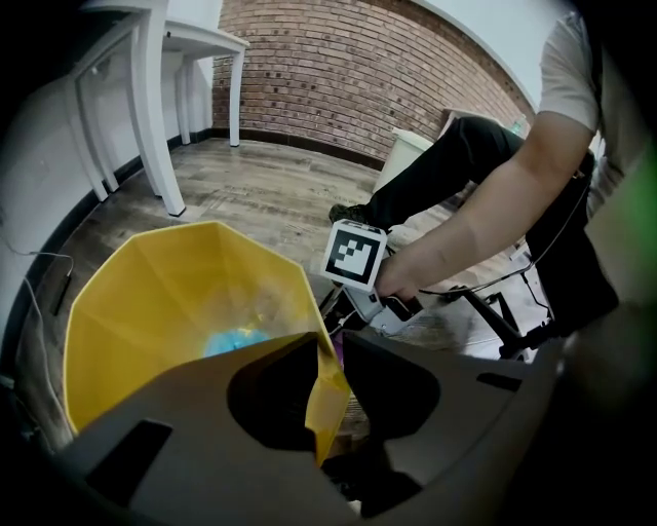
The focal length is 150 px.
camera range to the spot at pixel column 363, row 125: 99.1 cm.
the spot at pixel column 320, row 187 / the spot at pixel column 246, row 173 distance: 41.6 cm.
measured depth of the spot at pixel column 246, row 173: 72.4 cm.
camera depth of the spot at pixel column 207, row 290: 14.5 cm.
